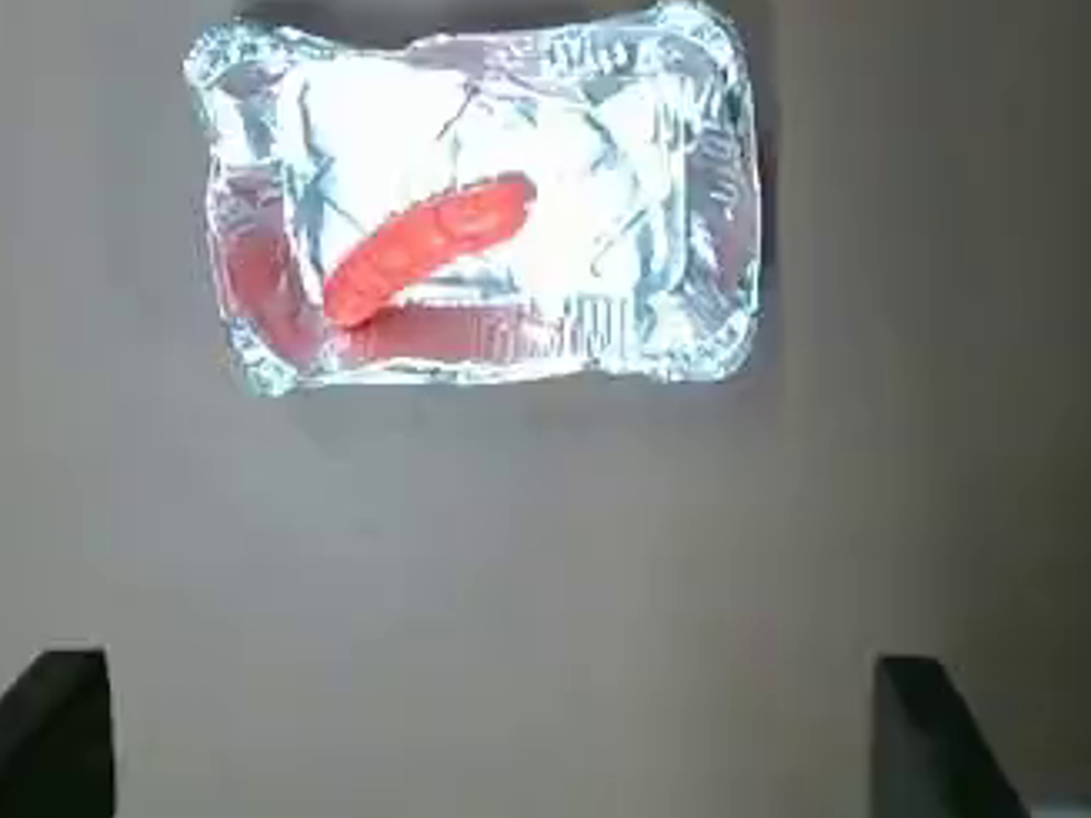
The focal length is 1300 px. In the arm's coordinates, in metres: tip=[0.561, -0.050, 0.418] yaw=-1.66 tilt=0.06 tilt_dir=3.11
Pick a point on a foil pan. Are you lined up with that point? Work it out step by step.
Foil pan: pixel (618, 195)
Spot straight below the gripper: (563, 199)
Offset right in the image ≈ 0.024 m
Offset up in the image ≈ 0.001 m
Image right, in the arm's axes = (cos(yaw), sin(yaw)) = (cos(-1.66), sin(-1.66)) = (-0.089, -0.996)
Image up, in the arm's axes = (-sin(yaw), cos(yaw)) = (0.996, -0.089)
Move = offset right × image right + offset up × image up = 0.024 × (-0.089, -0.996) + 0.001 × (0.996, -0.089) = (-0.001, -0.024) m
Target = tip + move = (0.561, -0.050) + (-0.001, -0.024) = (0.560, -0.074) m
Length of the move = √((-0.001)² + (-0.024)²) = 0.024 m
Lined up (within 0.02 m)? 0.024 ≥ 0.02, so no
